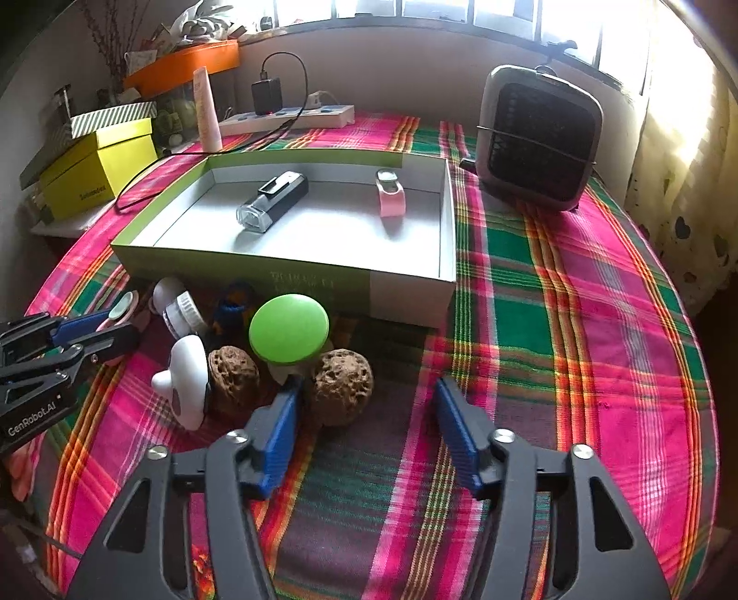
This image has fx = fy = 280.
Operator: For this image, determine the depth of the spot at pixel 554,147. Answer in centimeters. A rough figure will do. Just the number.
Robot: 18
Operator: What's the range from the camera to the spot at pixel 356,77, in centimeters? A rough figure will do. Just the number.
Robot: 44
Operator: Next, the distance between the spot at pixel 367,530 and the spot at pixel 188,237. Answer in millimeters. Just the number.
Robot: 238
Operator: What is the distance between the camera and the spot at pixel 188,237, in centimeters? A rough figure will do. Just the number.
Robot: 20
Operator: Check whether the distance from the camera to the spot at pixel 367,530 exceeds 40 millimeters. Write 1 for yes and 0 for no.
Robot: 1
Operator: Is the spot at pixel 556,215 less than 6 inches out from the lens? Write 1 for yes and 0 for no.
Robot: 0
